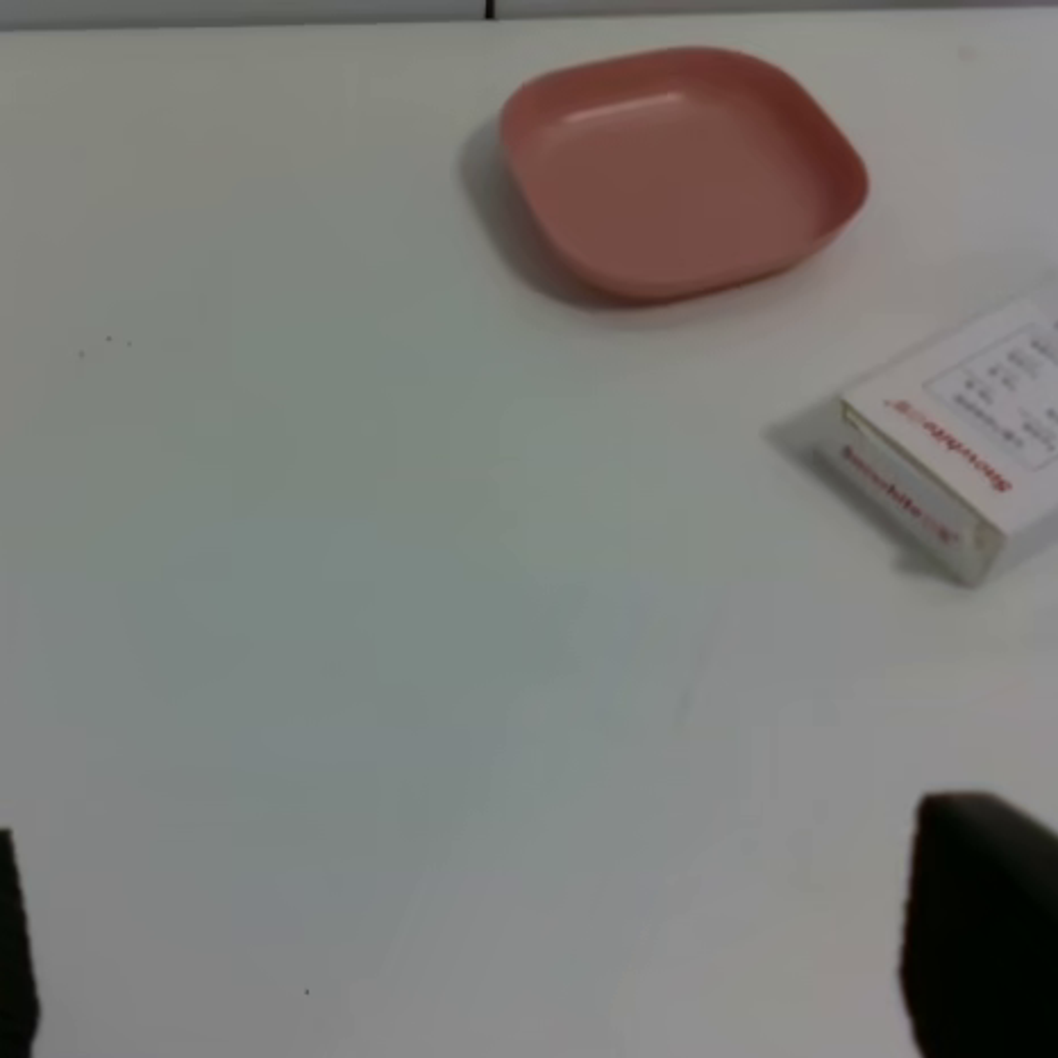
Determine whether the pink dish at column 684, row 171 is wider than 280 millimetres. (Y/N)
N
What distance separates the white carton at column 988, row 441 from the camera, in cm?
approximately 44.7 centimetres
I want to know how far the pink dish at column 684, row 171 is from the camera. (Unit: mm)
approximately 572 millimetres
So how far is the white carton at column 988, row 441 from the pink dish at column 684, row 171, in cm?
approximately 18.9 centimetres
